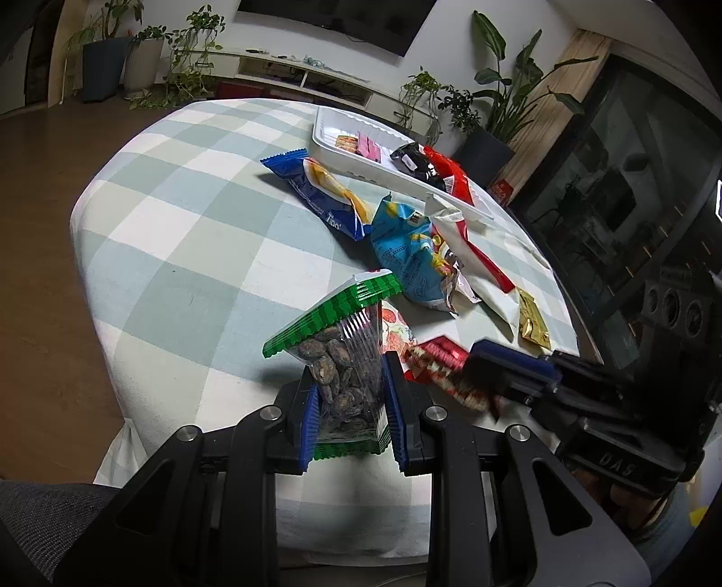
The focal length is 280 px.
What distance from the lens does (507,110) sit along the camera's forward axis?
1725 mm

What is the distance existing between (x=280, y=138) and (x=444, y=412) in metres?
0.34

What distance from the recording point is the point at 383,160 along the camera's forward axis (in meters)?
0.38

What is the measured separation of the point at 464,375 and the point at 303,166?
0.20 m

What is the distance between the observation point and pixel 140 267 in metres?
0.13

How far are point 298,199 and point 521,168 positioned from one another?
2718 millimetres

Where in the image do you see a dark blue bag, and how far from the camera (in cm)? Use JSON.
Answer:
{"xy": [316, 194], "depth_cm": 22.3}

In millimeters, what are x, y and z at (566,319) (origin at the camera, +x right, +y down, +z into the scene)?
(323, 48, 328)

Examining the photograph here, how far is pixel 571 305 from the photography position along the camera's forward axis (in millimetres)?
1752

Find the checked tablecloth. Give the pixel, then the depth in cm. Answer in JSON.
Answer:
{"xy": [190, 235], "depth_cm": 15.8}

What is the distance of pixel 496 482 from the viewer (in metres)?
0.06

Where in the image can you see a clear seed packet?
(345, 361)

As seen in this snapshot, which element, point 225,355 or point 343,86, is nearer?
point 225,355

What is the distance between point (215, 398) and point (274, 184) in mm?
189

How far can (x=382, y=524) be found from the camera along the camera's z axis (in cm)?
9.3

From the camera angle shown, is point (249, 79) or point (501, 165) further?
point (501, 165)

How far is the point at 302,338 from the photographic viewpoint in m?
0.10

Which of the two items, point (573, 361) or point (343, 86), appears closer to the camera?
point (573, 361)

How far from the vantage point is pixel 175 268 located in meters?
0.14

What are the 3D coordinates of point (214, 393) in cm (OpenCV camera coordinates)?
(-6.2, 4.7, 10.8)
